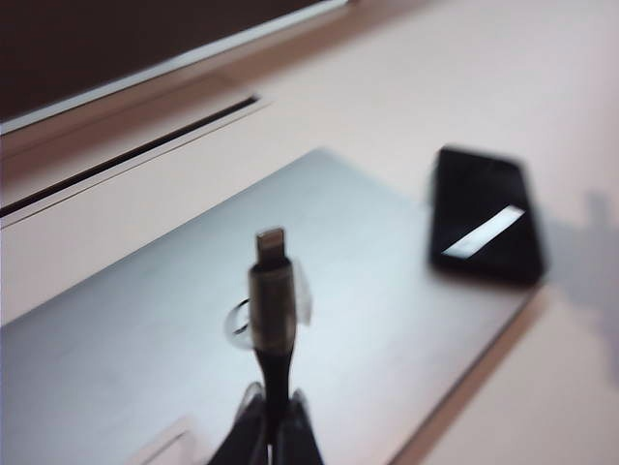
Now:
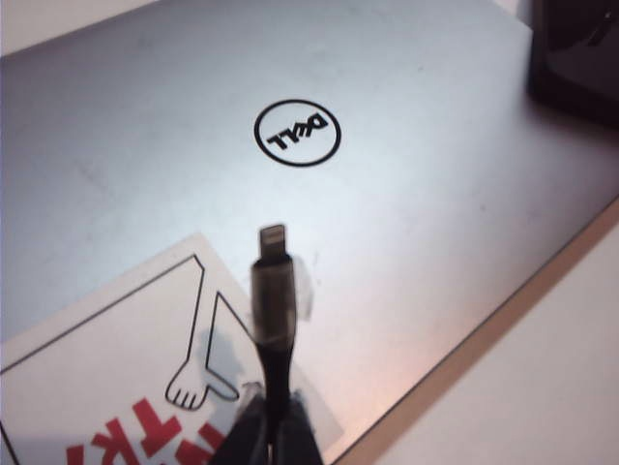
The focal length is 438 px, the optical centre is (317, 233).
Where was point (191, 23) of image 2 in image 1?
[180, 249]
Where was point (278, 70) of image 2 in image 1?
[243, 274]
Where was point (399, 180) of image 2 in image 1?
[335, 347]
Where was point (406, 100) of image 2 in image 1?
[337, 283]
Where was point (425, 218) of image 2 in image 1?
[355, 375]
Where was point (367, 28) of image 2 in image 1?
[306, 232]
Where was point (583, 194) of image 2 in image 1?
[474, 338]
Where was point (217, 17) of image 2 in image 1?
[199, 241]
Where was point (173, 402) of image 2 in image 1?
out of view
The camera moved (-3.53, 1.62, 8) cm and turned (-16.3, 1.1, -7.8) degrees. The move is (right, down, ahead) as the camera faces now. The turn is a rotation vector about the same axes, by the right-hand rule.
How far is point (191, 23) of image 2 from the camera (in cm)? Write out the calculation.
Match in image 1: (180, 249)
Lens distortion: small
Without the rotation = (180, 249) rotated by (16.3, -1.1, 7.8) degrees = (173, 102)
Parallax in y = 102 - 23 = 79 px
Pixels from centre = 102 - 233 = -131 px
Depth = (focal length * move down - pixels from centre * move ahead) / parallax = (438 * 1.62 - (-131) * 8) / 79 = (709.56 - (-1048)) / 79 = 1757.56 / 79 = 22.2 cm
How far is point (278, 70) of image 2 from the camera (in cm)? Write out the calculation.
Match in image 1: (243, 274)
Lens distortion: small
Without the rotation = (243, 274) rotated by (16.3, -1.1, 7.8) degrees = (237, 137)
Parallax in y = 137 - 70 = 67 px
Pixels from centre = 137 - 233 = -96 px
Depth = (focal length * move down - pixels from centre * move ahead) / parallax = (438 * 1.62 - (-96) * 8) / 67 = (709.56 - (-768)) / 67 = 1477.56 / 67 = 22.1 cm
